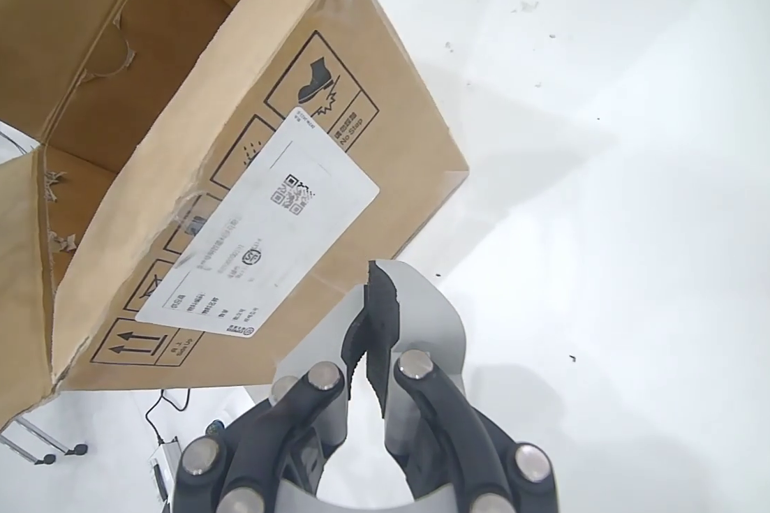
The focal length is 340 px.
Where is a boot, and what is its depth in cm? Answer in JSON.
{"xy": [320, 78], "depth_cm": 13.6}
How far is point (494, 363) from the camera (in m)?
0.208
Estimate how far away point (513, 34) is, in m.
0.245
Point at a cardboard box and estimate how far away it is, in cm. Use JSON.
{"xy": [50, 19], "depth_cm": 20.1}
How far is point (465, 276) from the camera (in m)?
0.229
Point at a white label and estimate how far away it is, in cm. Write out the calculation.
Pixel: (301, 191)
Edges: (190, 328), (339, 147)
Size in pixels = √((339 - 190)² + (328 - 147)²) = 234 px
Actual size ≈ 12.5 cm
Depth = focal length · actual size / size in pixels = 340 · 12.5 / 234 = 18.2 cm
